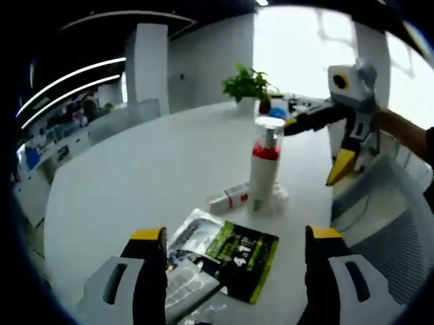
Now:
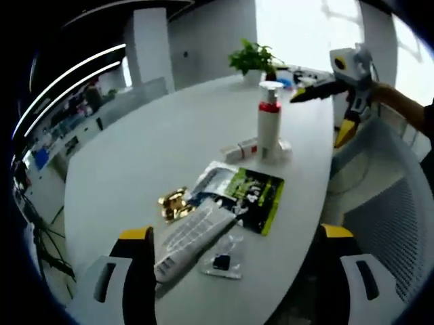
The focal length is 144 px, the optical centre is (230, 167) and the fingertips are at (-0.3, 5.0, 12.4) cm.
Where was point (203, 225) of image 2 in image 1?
[181, 292]
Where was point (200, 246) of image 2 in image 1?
[177, 313]
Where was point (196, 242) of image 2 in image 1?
[172, 308]
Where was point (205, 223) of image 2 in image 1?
[183, 289]
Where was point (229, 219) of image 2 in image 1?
[211, 286]
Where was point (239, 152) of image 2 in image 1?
[226, 201]
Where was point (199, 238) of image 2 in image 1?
[176, 305]
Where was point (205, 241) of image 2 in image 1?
[182, 308]
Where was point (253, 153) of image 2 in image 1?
[244, 201]
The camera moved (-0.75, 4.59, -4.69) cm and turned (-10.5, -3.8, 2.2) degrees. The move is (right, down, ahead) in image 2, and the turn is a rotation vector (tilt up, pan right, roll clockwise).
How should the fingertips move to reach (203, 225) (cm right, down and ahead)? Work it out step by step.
Same point in image 1: (181, 292)
Lens distortion: too large to triangulate
Depth by eye ≈ 19.2 cm
Right of the camera ≈ -3.9 cm
Down from the camera ≈ 8.4 cm
From the fingertips = (right, down, depth) - fingertips = (-3.9, 8.4, 19.2) - (-0.3, 5.0, 12.4) = (-3.6, 3.4, 6.8) cm
Between the fingers? no
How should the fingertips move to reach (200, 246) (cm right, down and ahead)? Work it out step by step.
Same point in image 1: (177, 313)
Lens distortion: too large to triangulate
Depth by eye ≈ 17.0 cm
Right of the camera ≈ -4.1 cm
Down from the camera ≈ 10.8 cm
From the fingertips = (right, down, depth) - fingertips = (-4.1, 10.8, 17.0) - (-0.3, 5.0, 12.4) = (-3.8, 5.8, 4.6) cm
Between the fingers? no
